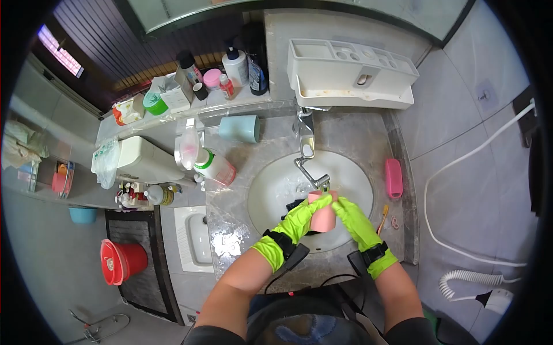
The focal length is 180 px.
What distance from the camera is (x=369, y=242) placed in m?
0.339

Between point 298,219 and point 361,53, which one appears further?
point 298,219

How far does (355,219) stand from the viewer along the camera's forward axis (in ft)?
1.246

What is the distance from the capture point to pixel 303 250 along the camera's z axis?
383 mm

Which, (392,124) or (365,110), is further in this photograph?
(365,110)

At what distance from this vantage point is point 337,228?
52.7 cm

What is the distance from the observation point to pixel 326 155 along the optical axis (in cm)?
59.7

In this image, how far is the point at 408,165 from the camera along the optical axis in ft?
1.393

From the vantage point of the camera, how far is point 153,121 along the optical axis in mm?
470

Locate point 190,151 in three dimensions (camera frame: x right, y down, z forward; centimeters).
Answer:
(-14.2, -3.3, 28.3)

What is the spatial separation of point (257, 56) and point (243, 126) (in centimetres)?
19.1

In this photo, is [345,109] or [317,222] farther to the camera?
[345,109]

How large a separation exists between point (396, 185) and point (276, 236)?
39.1cm

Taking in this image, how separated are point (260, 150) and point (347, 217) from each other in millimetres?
299

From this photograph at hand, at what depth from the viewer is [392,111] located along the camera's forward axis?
46.1cm

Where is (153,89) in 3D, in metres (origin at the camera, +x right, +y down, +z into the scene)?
(-0.341, -0.233, 0.383)

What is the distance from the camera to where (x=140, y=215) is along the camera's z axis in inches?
48.14

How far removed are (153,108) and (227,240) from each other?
0.469m

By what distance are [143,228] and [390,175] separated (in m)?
1.736

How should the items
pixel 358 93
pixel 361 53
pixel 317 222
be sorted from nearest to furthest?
pixel 361 53 → pixel 358 93 → pixel 317 222

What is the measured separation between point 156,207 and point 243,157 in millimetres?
1206

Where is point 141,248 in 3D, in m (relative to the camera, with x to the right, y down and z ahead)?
(-1.127, 0.669, 1.097)

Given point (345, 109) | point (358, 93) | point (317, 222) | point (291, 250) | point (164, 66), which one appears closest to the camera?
point (358, 93)
